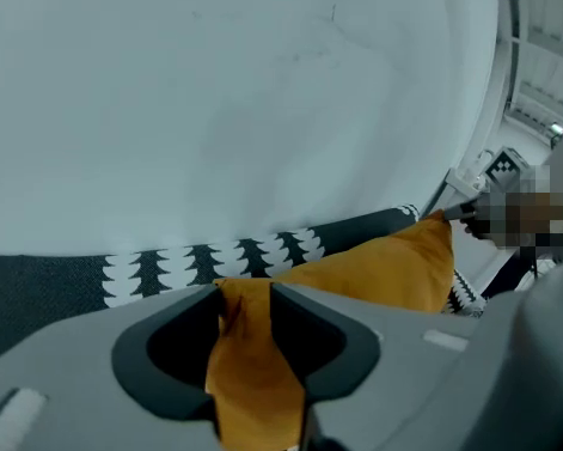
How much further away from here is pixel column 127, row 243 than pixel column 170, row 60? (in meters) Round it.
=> About 0.09 m.
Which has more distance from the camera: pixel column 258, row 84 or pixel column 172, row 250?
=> Pixel column 172, row 250 is the farther one.
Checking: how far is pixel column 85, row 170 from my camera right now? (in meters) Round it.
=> The depth is 0.11 m.
